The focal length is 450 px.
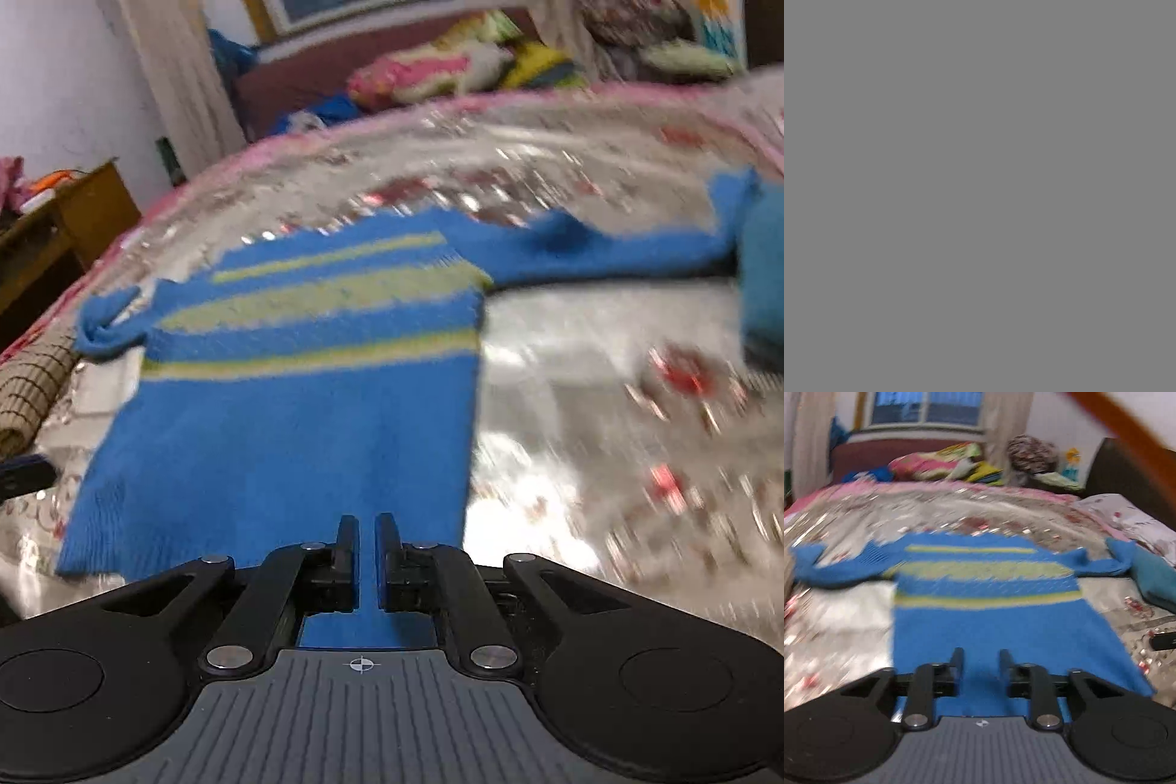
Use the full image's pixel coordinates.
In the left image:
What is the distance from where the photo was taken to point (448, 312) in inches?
13.23

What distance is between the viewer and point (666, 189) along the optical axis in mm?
455

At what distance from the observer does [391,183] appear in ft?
2.07

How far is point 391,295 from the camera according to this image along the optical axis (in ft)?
1.22

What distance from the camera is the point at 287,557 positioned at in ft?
0.30

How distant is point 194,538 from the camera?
0.26 meters

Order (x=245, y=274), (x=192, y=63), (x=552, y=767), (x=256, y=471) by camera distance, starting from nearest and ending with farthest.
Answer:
1. (x=552, y=767)
2. (x=256, y=471)
3. (x=245, y=274)
4. (x=192, y=63)

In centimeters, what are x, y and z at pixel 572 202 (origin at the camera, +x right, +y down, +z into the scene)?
(21.3, -22.3, 46.6)

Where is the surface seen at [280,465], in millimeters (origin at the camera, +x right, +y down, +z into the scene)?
(-71, 47, 282)

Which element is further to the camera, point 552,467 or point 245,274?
point 245,274

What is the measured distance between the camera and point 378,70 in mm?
1565

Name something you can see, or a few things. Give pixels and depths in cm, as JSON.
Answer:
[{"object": "wooden table", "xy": [0, 266], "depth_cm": 96.1}, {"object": "sweater", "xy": [302, 410], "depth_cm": 31.3}, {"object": "folded checked cloth", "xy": [12, 398], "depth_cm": 39.7}, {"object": "floral bedspread", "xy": [634, 422], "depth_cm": 24.1}]

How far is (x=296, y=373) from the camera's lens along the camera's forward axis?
344 mm

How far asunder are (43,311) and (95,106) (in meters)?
1.37

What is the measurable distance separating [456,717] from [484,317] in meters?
0.32

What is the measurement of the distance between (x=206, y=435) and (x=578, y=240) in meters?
0.34

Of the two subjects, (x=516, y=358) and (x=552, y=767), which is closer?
(x=552, y=767)

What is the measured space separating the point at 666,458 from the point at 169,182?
279.0 centimetres
